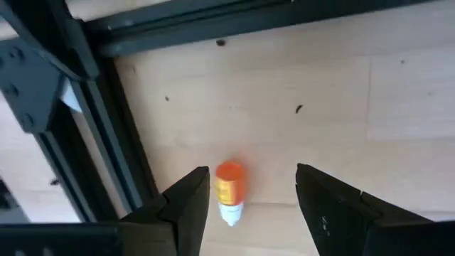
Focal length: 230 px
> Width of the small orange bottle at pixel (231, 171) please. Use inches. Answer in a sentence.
The true width of the small orange bottle at pixel (231, 171) is 0.7 in.
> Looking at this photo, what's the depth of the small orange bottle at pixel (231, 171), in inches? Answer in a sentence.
The camera is separated from the small orange bottle at pixel (231, 171) by 5.8 in.
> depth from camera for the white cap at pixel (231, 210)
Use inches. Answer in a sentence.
The white cap at pixel (231, 210) has a depth from the camera of 6.1 in.
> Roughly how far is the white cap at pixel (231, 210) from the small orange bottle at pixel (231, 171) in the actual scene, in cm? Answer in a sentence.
The direct distance between the white cap at pixel (231, 210) and the small orange bottle at pixel (231, 171) works out to 2.8 cm.
